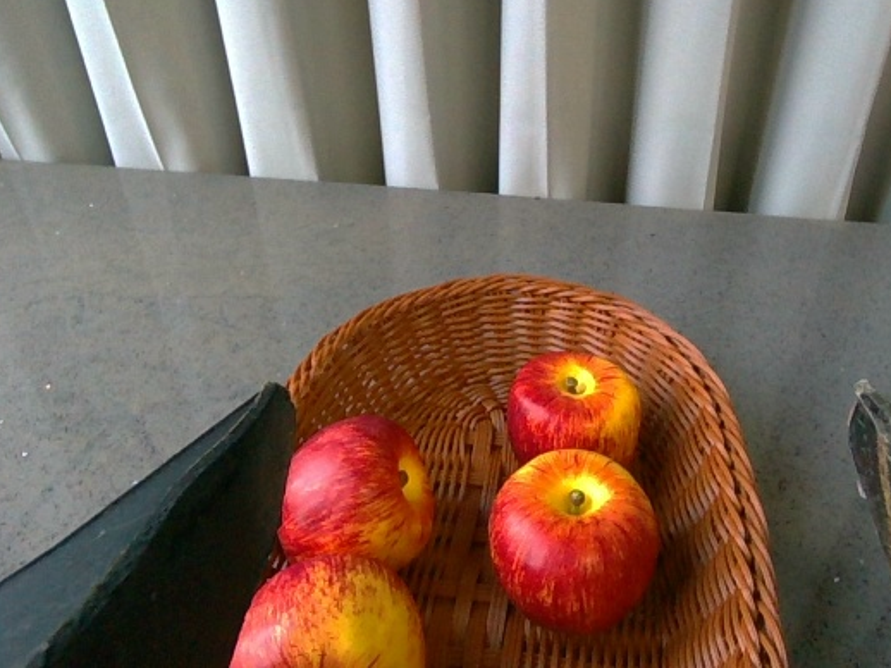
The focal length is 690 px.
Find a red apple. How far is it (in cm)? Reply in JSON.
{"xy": [575, 400], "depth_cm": 33.3}
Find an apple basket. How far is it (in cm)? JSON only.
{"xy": [429, 358], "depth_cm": 43.5}
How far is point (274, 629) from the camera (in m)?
0.23
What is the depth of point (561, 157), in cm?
66.4
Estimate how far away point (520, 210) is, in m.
0.68
